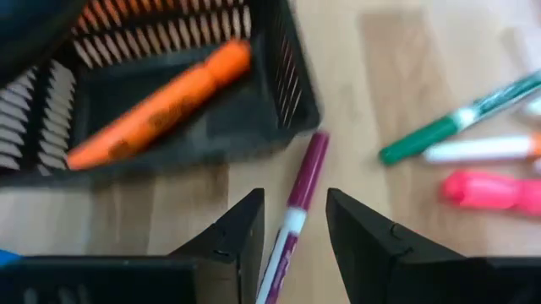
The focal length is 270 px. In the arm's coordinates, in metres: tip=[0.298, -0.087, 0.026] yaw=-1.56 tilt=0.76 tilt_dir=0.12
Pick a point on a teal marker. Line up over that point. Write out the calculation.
Teal marker: at (489, 105)
Going straight down, the gripper lands at: (299, 216)
Error right in the picture ≈ 0.110 m
Error up in the picture ≈ 0.060 m
Picture right, in the arm's axes = (cos(yaw), sin(yaw)) = (cos(-1.56), sin(-1.56)) = (0.011, -1.000)
Picture up, in the arm's axes = (-sin(yaw), cos(yaw)) = (1.000, 0.011)
Move = error right × picture right + error up × picture up = 0.110 × (0.011, -1.000) + 0.060 × (1.000, 0.011) = (0.061, -0.109) m
New position = tip + move = (0.298, -0.087) + (0.061, -0.109) = (0.359, -0.196) m
Length of the move = √(0.061² + (-0.109)²) = 0.125 m
Lined up before the move (within 0.02 m)? 0.125 ≥ 0.02, so no
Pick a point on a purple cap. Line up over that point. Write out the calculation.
Purple cap: at (301, 194)
Going straight down, the gripper lands at: (299, 216)
Error right in the picture ≈ 0.002 m
Error up in the picture ≈ 0.010 m
Picture right, in the arm's axes = (cos(yaw), sin(yaw)) = (cos(-1.56), sin(-1.56)) = (0.011, -1.000)
Picture up, in the arm's axes = (-sin(yaw), cos(yaw)) = (1.000, 0.011)
Move = error right × picture right + error up × picture up = 0.002 × (0.011, -1.000) + 0.010 × (1.000, 0.011) = (0.010, -0.002) m
New position = tip + move = (0.298, -0.087) + (0.010, -0.002) = (0.308, -0.089) m
Length of the move = √(0.010² + (-0.002)²) = 0.010 m
Lined up before the move (within 0.02 m)? 0.010 < 0.02, so yes
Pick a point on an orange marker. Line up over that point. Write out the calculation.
Orange marker: at (121, 139)
Going straight down, the gripper lands at: (299, 216)
Error right in the picture ≈ -0.095 m
Error up in the picture ≈ 0.041 m
Picture right, in the arm's axes = (cos(yaw), sin(yaw)) = (cos(-1.56), sin(-1.56)) = (0.011, -1.000)
Picture up, in the arm's axes = (-sin(yaw), cos(yaw)) = (1.000, 0.011)
Move = error right × picture right + error up × picture up = -0.095 × (0.011, -1.000) + 0.041 × (1.000, 0.011) = (0.040, 0.095) m
New position = tip + move = (0.298, -0.087) + (0.040, 0.095) = (0.338, 0.008) m
Length of the move = √(0.040² + 0.095²) = 0.103 m
Lined up before the move (within 0.02 m)? 0.103 ≥ 0.02, so no
